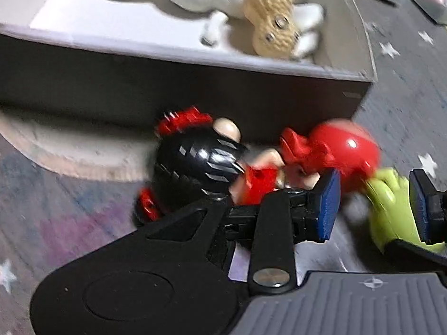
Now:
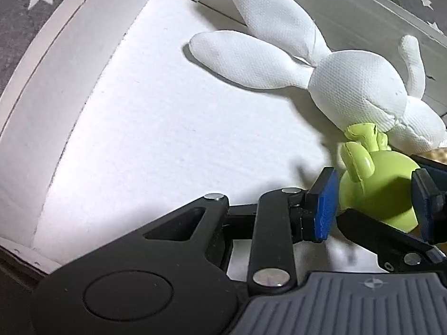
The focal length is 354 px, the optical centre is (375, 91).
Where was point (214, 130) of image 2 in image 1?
[104, 21]
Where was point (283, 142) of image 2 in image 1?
[147, 20]
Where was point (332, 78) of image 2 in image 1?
out of view
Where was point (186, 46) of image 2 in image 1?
out of view
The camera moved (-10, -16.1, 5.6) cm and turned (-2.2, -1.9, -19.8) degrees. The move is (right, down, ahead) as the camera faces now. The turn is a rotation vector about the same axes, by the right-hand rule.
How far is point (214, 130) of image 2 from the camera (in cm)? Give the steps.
In image 1: (104, 21)
Lens distortion: too large to triangulate
Depth ≈ 17.6 cm
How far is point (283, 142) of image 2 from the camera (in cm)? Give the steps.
In image 1: (147, 20)
Lens distortion: too large to triangulate
Depth ≈ 20.0 cm
